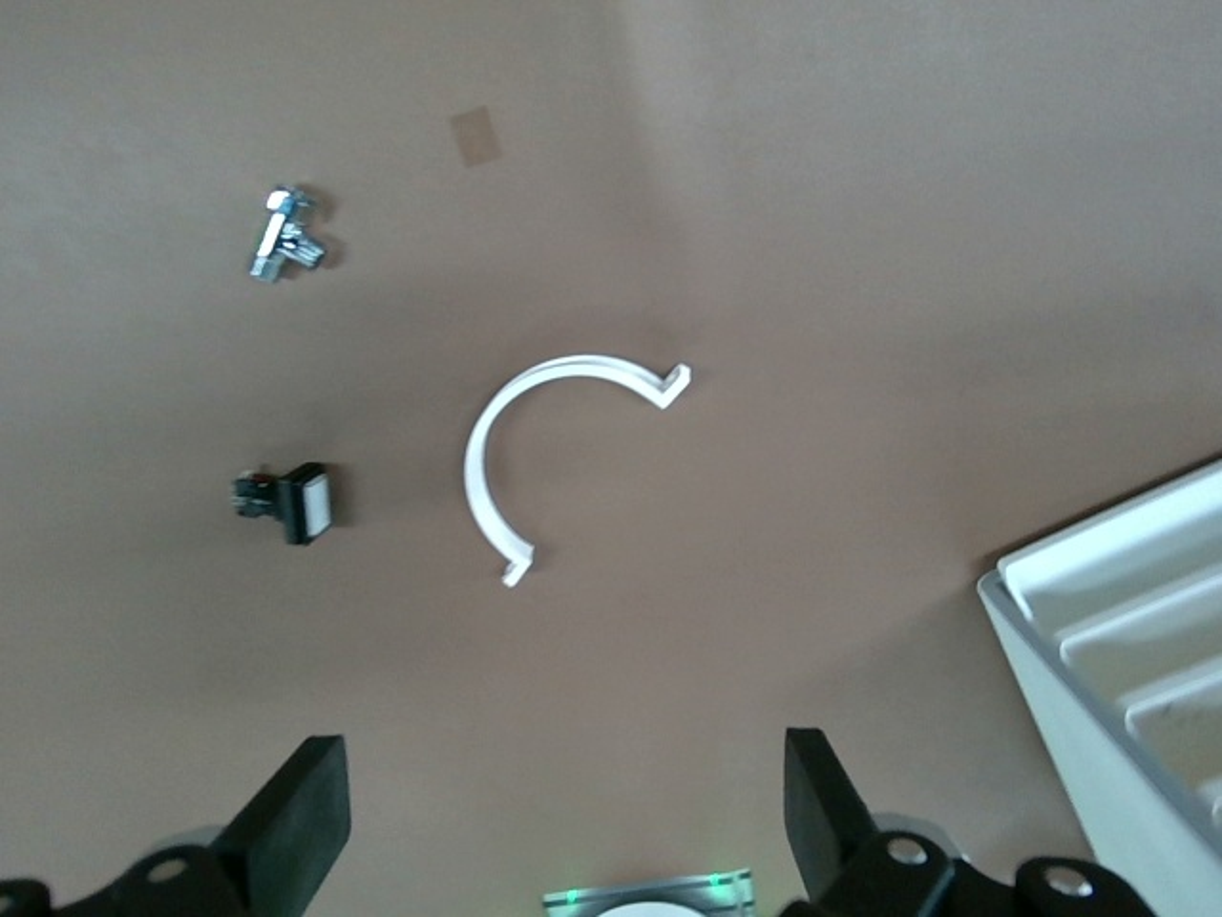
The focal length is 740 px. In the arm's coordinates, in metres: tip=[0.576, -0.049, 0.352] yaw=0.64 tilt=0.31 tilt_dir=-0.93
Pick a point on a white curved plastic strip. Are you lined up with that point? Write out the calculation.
White curved plastic strip: at (659, 390)
Where the gripper would land: (597, 361)
Offset right in the image ≈ 0.039 m
Offset up in the image ≈ -0.021 m
Image right, in the arm's axes = (cos(yaw), sin(yaw)) = (cos(0.64), sin(0.64)) = (0.802, 0.597)
Image up, in the arm's axes = (-sin(yaw), cos(yaw)) = (-0.597, 0.802)
Move = offset right × image right + offset up × image up = 0.039 × (0.802, 0.597) + (-0.021) × (-0.597, 0.802) = (0.044, 0.006) m
New position = tip + move = (0.576, -0.049) + (0.044, 0.006) = (0.620, -0.043) m
Length of the move = √(0.044² + 0.006²) = 0.044 m
Lined up (within 0.02 m)? 0.044 ≥ 0.02, so no
